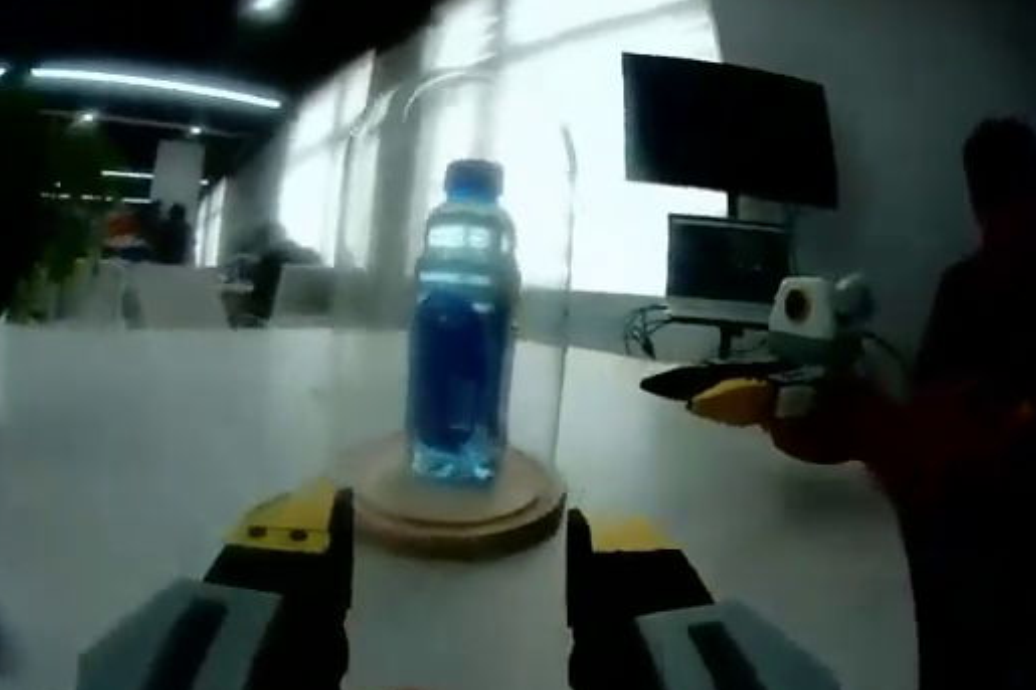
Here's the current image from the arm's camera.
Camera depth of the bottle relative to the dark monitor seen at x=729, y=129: closer.
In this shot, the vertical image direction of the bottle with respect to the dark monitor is down.
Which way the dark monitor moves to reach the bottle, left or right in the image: left.
